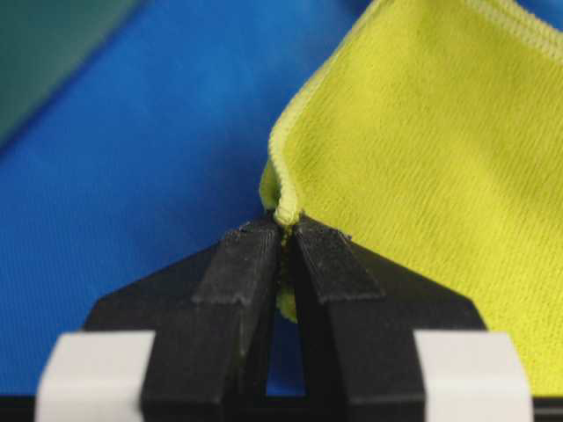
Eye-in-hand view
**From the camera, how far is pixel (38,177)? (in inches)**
7.6 in

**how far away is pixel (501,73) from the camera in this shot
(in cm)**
18.5 cm

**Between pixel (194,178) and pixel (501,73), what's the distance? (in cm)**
10.9 cm

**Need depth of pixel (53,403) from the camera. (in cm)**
6.4 cm

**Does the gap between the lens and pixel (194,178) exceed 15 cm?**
Yes

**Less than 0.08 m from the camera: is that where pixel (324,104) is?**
No

